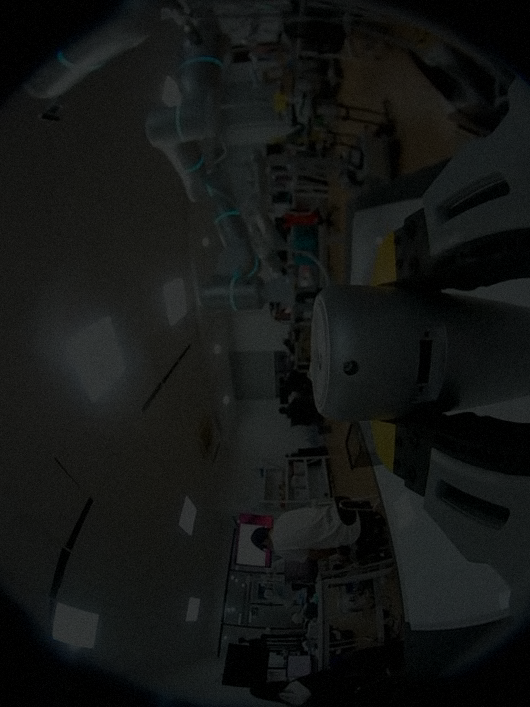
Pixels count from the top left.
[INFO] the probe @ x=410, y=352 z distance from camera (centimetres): 7
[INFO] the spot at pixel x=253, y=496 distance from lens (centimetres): 429
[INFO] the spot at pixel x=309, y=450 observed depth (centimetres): 506
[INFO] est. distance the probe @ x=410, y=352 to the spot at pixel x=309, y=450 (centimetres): 560
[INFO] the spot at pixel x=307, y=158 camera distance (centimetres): 163
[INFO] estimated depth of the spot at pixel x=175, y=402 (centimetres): 321
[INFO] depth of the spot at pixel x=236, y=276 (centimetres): 64
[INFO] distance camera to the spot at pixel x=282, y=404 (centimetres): 606
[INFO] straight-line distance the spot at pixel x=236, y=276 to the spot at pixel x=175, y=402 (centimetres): 308
